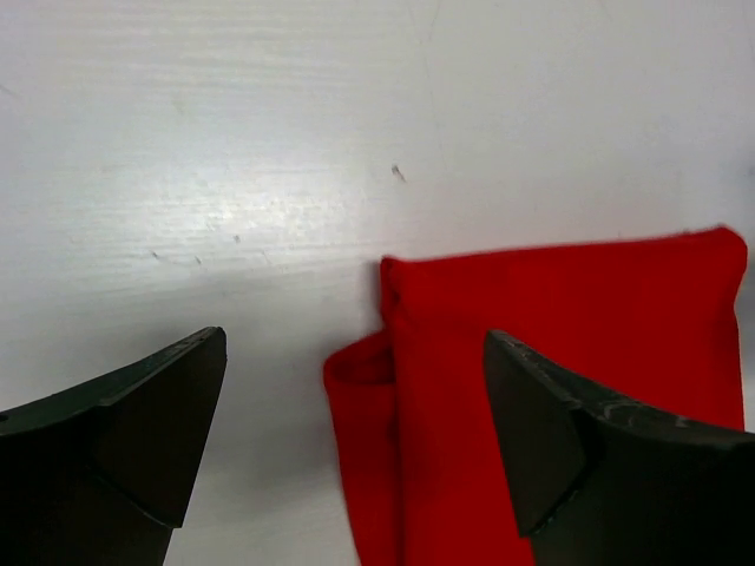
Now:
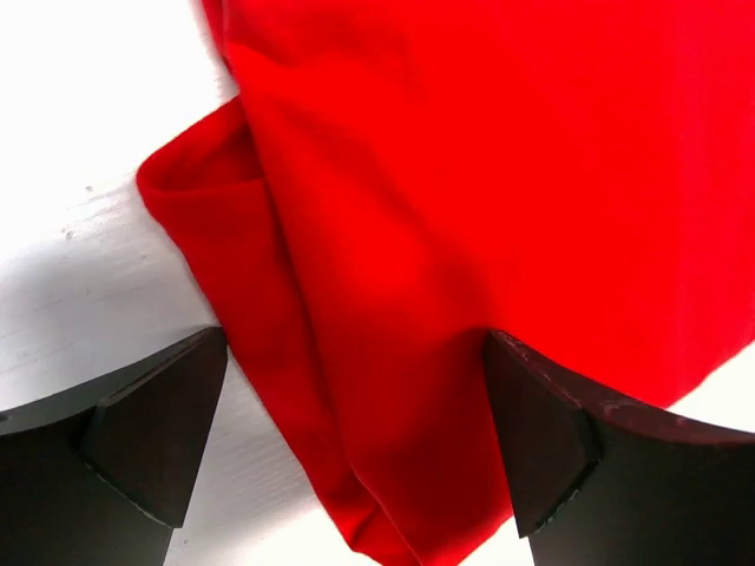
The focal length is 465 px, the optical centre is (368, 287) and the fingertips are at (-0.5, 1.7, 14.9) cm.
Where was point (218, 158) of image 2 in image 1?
[368, 364]
